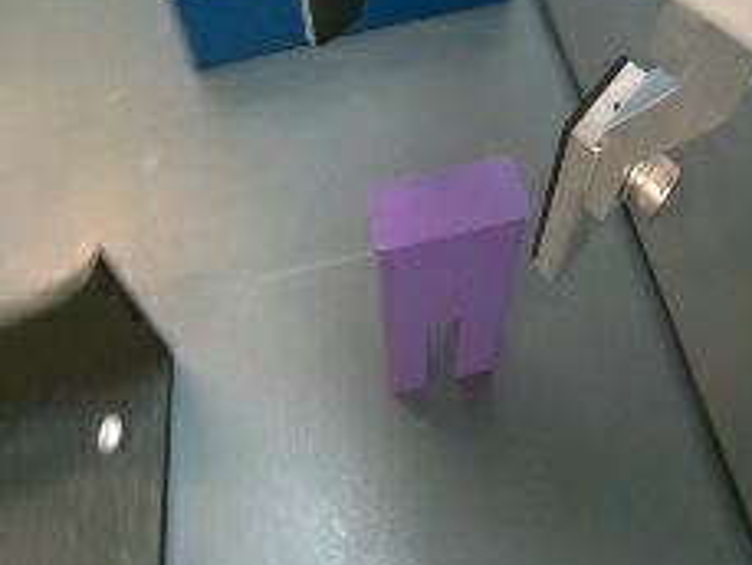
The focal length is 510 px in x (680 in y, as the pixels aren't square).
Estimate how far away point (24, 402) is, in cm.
24.0
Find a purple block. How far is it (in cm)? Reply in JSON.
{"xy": [448, 244], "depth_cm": 17.2}
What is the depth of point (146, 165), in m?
0.311
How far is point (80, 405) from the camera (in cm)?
24.0
